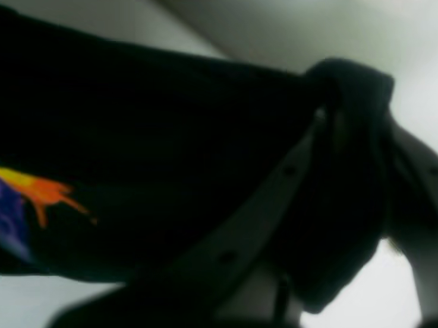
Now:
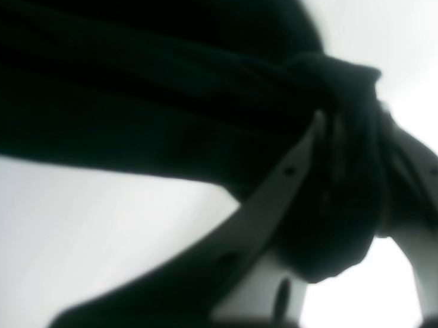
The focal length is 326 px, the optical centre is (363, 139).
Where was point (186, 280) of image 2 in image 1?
on the gripper
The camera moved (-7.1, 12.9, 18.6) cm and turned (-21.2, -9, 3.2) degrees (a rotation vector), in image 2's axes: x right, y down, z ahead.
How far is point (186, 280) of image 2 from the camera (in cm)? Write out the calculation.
In image 1: it moves with the camera, so can't triangulate
Estimated depth ≈ 5.2 cm
